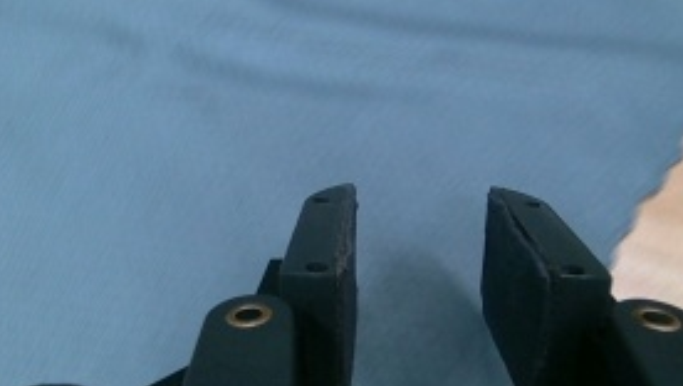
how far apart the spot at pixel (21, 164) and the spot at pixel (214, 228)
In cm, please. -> 5.5 cm.
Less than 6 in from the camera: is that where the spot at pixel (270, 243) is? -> Yes.
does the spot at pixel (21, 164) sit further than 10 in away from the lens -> No.
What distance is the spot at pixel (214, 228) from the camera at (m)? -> 0.127 m.
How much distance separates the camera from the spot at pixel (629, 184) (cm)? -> 12.7 cm.
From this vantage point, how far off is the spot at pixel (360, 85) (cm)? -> 15.0 cm.
